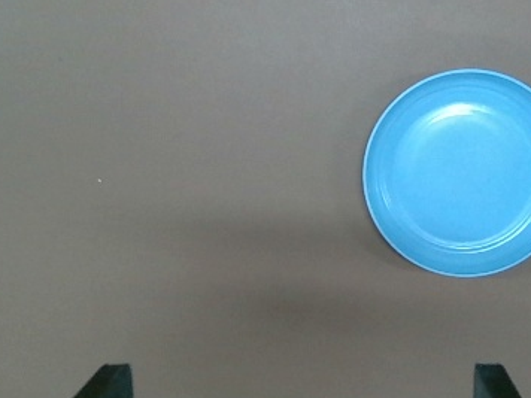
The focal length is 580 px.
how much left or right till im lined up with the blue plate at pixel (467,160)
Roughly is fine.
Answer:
Should be 13 cm right.
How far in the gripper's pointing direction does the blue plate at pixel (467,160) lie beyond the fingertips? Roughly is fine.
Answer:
40 cm in the pointing direction.
